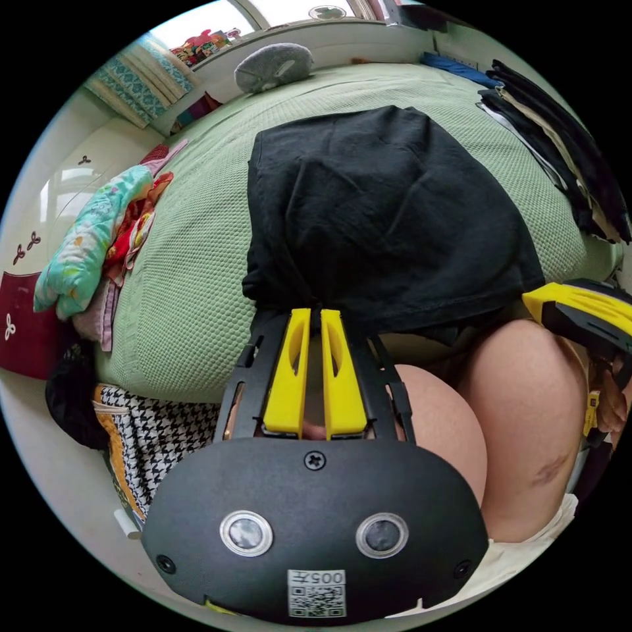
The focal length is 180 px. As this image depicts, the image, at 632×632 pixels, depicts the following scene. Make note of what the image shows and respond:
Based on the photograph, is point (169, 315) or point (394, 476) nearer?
point (394, 476)

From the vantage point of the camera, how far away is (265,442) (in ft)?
0.164

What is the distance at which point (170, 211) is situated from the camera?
0.916ft

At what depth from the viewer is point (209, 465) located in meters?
0.041

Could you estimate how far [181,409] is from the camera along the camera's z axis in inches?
14.63

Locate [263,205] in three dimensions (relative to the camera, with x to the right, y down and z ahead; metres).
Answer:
(-0.058, -0.122, 0.167)

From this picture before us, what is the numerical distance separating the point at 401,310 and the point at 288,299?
104 mm

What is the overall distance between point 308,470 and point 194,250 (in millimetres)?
296

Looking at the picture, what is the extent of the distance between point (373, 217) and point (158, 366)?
35.6cm

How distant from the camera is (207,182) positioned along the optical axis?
247mm

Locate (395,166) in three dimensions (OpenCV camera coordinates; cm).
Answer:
(7.9, -15.7, 13.9)

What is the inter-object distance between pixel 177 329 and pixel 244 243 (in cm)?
15.3

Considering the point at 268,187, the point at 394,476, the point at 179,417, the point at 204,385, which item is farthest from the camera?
the point at 179,417

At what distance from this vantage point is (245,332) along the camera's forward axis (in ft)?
0.629

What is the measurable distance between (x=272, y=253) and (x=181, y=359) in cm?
19.3

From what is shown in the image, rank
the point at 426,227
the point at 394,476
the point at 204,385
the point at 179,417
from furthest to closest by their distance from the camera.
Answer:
the point at 179,417
the point at 204,385
the point at 426,227
the point at 394,476

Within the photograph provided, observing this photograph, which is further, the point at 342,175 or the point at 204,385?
the point at 204,385

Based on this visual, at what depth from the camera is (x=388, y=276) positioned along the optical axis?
0.151 m

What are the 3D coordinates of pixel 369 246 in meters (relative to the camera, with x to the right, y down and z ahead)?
(0.045, -0.064, 0.149)

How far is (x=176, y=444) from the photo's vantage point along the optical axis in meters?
0.323

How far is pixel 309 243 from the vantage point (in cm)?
15.7

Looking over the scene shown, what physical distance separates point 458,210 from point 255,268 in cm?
21.1
